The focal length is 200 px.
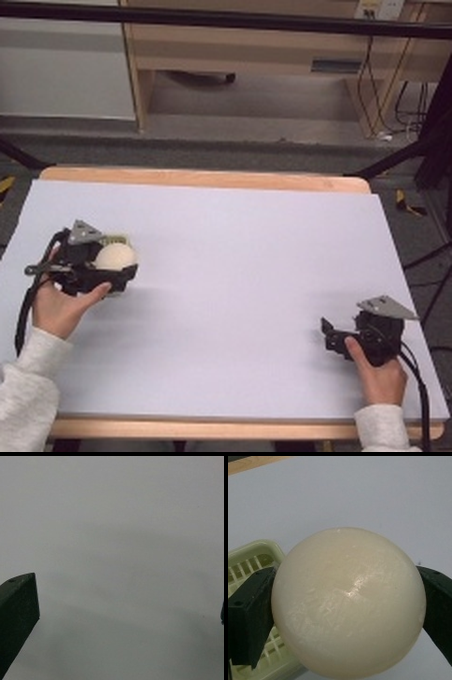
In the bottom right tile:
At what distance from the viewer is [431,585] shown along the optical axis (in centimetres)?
8.6

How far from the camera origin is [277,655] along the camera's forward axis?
160 mm

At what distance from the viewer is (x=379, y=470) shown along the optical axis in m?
0.332

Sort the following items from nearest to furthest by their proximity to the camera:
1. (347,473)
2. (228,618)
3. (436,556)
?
(228,618) < (436,556) < (347,473)

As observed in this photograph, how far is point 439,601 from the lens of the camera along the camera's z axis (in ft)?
0.268

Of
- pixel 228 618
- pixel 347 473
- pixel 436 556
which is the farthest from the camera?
pixel 347 473

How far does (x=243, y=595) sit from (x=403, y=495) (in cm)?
28.8

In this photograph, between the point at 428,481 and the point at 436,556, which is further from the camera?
the point at 428,481

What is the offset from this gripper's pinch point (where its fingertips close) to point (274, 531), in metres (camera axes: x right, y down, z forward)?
(-0.083, -0.054, 0.134)

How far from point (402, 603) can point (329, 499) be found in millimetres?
240

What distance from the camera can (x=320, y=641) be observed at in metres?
0.068

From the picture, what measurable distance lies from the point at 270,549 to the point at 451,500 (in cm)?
26.6

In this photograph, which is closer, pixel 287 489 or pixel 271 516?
pixel 271 516

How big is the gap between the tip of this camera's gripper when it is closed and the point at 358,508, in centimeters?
19.0

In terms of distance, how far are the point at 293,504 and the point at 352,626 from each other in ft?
0.798

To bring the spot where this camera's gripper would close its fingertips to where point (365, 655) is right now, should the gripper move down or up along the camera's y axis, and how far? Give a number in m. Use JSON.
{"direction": "down", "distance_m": 0.022}

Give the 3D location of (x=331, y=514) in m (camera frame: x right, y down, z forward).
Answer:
(-0.012, -0.071, 0.270)

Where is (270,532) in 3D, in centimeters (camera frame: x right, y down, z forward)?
(-8.7, -4.5, 24.6)

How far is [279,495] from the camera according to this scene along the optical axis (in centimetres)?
28.3

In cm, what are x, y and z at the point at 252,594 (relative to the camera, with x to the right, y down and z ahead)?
(-3.2, 1.0, 7.1)

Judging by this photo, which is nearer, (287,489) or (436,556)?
(436,556)

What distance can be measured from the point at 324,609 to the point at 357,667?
22 millimetres

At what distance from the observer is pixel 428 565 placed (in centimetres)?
23.9

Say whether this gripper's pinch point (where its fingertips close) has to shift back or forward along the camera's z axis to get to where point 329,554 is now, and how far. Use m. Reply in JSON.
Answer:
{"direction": "back", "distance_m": 0.033}

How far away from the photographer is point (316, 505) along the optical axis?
0.278 metres

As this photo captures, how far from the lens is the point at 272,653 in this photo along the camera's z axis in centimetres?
16.0

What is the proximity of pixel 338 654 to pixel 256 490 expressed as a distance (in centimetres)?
28.6
